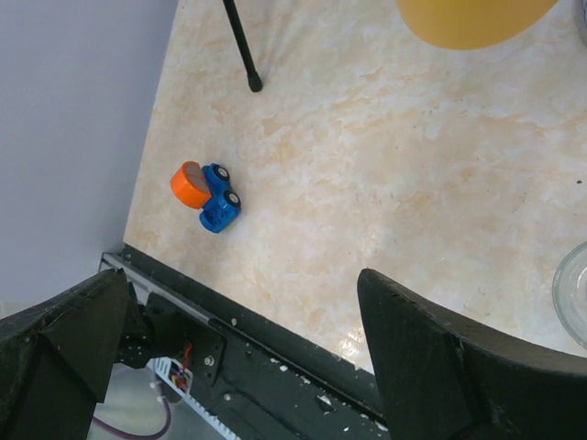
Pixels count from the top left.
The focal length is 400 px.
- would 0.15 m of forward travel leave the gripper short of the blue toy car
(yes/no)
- yes
